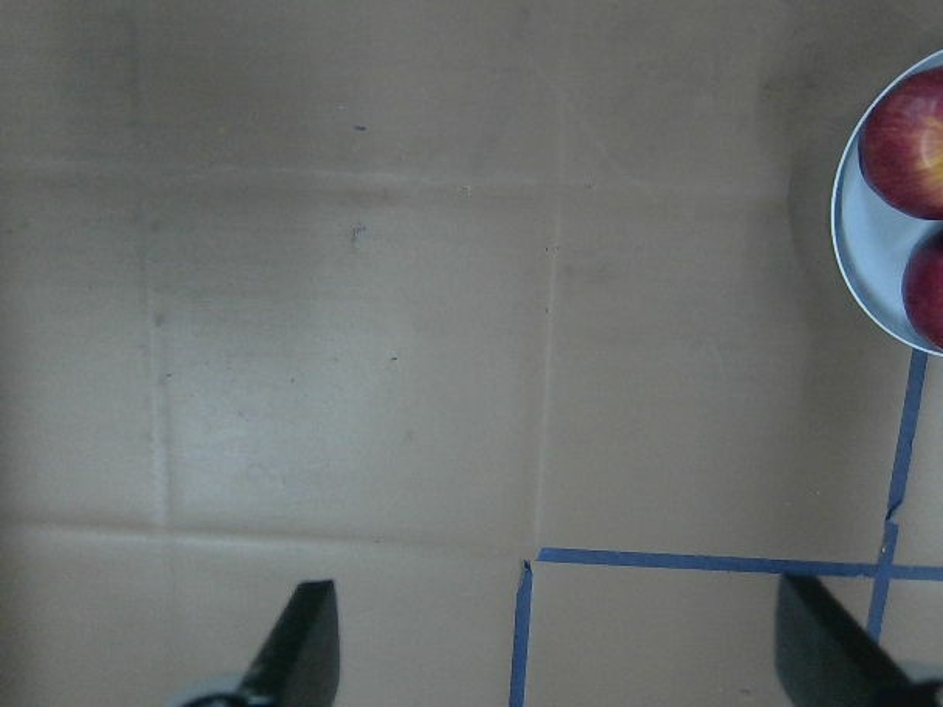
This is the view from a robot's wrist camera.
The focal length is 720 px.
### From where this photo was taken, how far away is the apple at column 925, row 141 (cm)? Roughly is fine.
36

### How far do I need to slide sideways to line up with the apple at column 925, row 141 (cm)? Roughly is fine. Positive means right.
+20

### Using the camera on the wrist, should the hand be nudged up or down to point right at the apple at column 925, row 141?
up

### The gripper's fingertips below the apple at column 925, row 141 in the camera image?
yes

